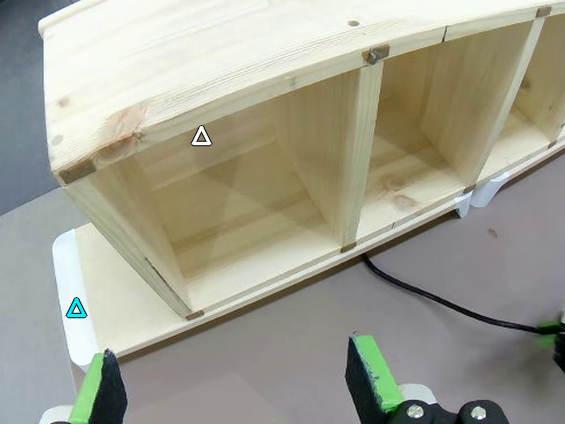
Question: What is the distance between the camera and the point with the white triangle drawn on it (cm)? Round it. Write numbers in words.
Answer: Forty-nine centimetres

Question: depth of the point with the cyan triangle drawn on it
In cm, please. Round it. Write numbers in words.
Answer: Forty-seven centimetres

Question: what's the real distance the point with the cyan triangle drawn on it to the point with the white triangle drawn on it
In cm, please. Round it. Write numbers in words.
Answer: Twenty-seven centimetres

